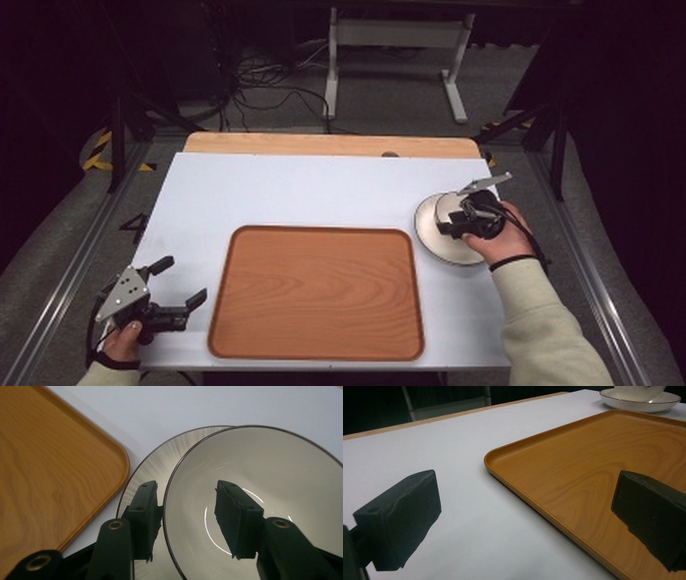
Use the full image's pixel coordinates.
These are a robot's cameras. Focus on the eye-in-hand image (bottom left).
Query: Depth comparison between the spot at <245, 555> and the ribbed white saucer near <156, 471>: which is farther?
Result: the ribbed white saucer near <156, 471>
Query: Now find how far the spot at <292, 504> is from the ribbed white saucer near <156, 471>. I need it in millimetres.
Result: 118mm
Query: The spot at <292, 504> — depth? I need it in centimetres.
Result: 14.5cm
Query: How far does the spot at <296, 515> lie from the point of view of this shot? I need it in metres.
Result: 0.144m
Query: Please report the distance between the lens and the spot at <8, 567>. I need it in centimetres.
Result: 14.9cm
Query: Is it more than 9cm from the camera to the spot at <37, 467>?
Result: yes
